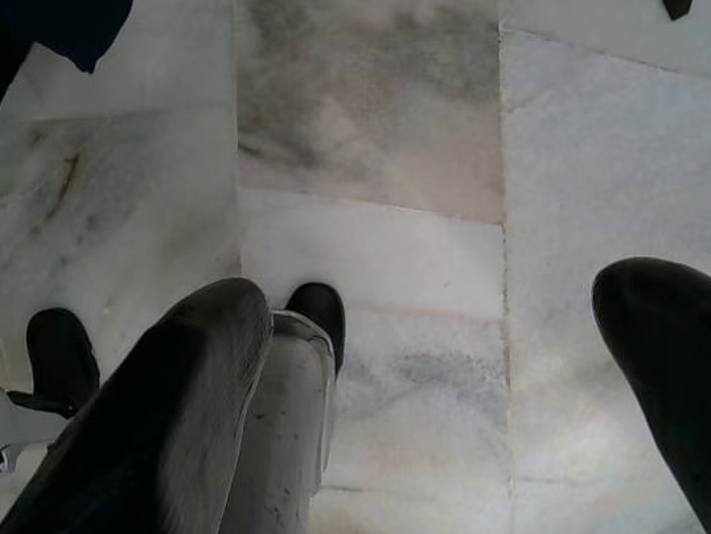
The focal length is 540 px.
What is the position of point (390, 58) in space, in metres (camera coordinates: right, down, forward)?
(0.039, -0.235, 0.601)

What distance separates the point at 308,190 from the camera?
1.985 ft

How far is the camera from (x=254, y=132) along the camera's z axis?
603 mm

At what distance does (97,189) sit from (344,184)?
0.285m

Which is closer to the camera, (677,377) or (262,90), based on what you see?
(677,377)

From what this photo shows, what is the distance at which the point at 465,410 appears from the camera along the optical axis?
62.0 centimetres

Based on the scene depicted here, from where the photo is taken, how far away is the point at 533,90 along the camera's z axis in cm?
60.5

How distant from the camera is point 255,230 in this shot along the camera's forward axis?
607 millimetres

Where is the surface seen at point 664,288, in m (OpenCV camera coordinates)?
(0.050, 0.004, 0.086)

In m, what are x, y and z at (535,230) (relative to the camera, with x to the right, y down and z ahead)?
(0.206, -0.042, 0.612)

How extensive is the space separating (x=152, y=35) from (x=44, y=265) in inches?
11.51

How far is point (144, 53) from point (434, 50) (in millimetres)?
329

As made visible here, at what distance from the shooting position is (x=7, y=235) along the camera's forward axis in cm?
60.8

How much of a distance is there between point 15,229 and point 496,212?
1.821 ft

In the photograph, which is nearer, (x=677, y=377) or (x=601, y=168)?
(x=677, y=377)

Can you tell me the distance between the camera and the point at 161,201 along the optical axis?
1.992 feet

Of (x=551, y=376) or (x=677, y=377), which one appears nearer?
(x=677, y=377)

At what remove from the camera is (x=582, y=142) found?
2.000ft

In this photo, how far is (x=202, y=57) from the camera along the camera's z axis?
60.1 centimetres

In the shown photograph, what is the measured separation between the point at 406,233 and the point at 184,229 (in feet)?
0.835

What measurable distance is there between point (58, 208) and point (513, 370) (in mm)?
559
